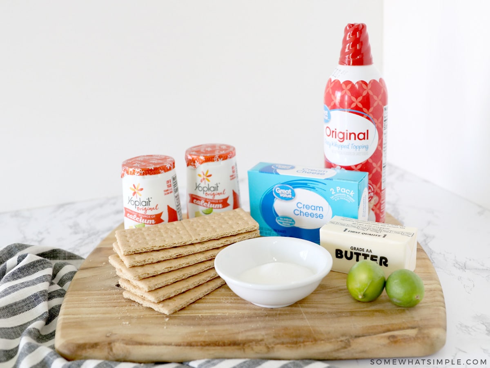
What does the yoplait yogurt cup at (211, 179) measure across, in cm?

A grasp on the yoplait yogurt cup at (211, 179) requires a jaw opening of about 7.3 centimetres.

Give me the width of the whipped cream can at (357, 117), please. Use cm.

The real width of the whipped cream can at (357, 117) is roughly 6.4 centimetres.

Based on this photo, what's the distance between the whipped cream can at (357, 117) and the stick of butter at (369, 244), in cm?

The estimated distance from the stick of butter at (369, 244) to the whipped cream can at (357, 117) is 14.0 centimetres.

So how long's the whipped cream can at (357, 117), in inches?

At full length, the whipped cream can at (357, 117) measures close to 7.8 inches.

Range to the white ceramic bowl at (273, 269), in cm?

The distance from the camera to the white ceramic bowl at (273, 269) is 67.6 centimetres.

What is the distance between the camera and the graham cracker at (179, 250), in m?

The graham cracker at (179, 250) appears at a camera distance of 0.700 metres.

